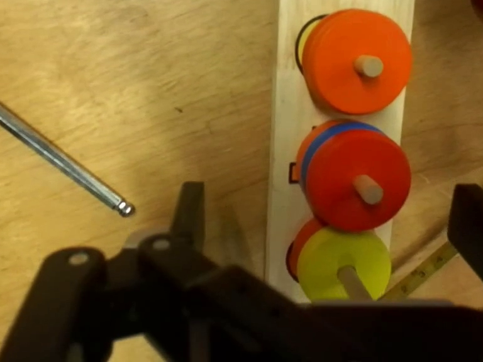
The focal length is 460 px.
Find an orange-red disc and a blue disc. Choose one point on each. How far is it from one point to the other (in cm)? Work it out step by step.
Orange-red disc: pixel (359, 153), depth ≈ 15.9 cm
Blue disc: pixel (351, 125), depth ≈ 16.8 cm
Gap in the image plane ≈ 1.0 cm
Depth gap = 16.8 − 15.9 = 0.9 cm
Straight-line distance = √(gap in the image plane² + depth gap²) = √(1.0² + 0.9²) = 1.3 cm
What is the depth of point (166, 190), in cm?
20.6
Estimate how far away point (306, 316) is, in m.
0.08
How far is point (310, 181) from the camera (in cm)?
16.3
